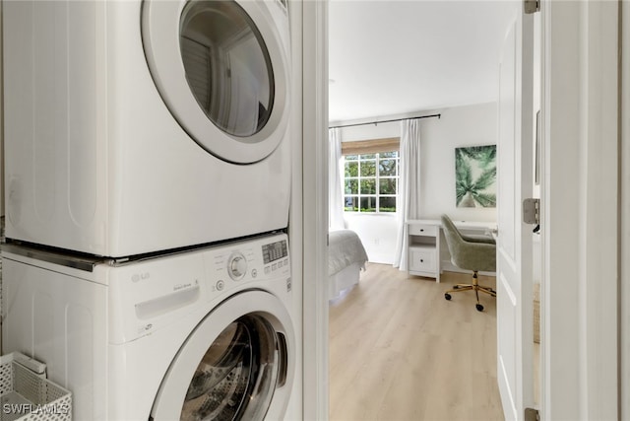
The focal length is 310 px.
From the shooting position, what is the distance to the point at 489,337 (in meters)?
2.46

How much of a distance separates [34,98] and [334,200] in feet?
15.4

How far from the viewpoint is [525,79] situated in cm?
113

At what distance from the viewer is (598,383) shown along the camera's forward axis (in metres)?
0.84

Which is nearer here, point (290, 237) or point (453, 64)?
point (290, 237)

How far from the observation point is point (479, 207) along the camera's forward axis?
4.23m

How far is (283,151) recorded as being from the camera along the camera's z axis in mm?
1051

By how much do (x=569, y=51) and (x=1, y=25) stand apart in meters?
1.63

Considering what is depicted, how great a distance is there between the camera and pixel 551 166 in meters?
0.92

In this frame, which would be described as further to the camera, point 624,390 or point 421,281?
point 421,281

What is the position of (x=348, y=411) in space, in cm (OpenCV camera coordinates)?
(18, 106, 163)

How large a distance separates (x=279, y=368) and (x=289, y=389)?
10 cm

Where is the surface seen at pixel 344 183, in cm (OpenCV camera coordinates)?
(51, -46, 537)

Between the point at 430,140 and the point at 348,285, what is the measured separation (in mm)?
2553

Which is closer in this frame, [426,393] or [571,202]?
[571,202]

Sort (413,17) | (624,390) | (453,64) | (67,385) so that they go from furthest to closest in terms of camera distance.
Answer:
1. (453,64)
2. (413,17)
3. (624,390)
4. (67,385)

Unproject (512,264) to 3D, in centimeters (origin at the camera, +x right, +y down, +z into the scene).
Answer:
(84, 23, 131)

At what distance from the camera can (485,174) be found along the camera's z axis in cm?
416

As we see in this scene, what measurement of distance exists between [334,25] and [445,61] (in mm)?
1244

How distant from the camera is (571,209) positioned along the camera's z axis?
2.97 feet

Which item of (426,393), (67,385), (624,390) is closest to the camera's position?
(67,385)

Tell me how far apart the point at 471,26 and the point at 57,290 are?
9.28 feet

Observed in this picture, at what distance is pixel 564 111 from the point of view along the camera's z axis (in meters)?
0.90
